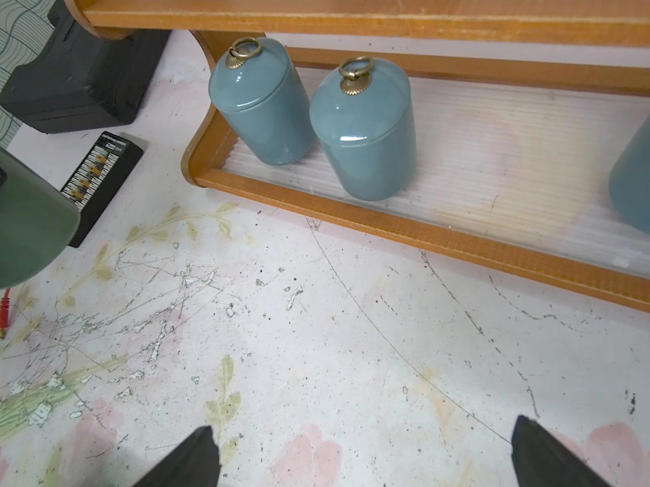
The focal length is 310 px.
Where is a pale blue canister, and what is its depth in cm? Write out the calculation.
Location: (255, 86)
Edge pixels: (226, 120), (302, 83)
Size in the image = √((302 - 226)² + (120 - 83)²) = 85 px
Physical size ≈ 7.2 cm
Distance = focal length · physical size / size in the image = 310 · 7.2 / 85 = 26.3 cm
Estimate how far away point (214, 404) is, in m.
0.271
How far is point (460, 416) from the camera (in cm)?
22.2
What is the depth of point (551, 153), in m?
0.265
